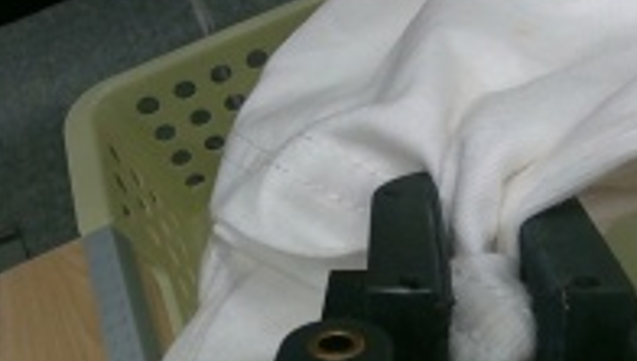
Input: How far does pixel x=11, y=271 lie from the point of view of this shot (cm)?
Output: approx. 33.7 centimetres
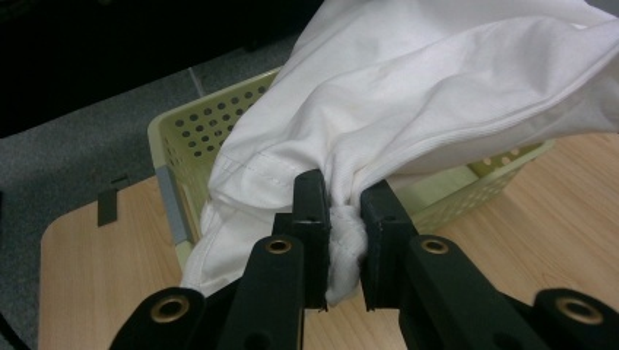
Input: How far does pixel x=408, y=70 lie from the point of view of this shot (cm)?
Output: approx. 12.6 centimetres
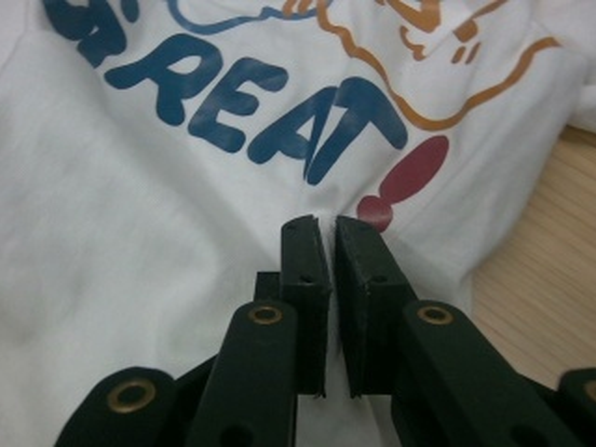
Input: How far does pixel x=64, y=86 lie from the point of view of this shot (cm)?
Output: approx. 12.1 centimetres
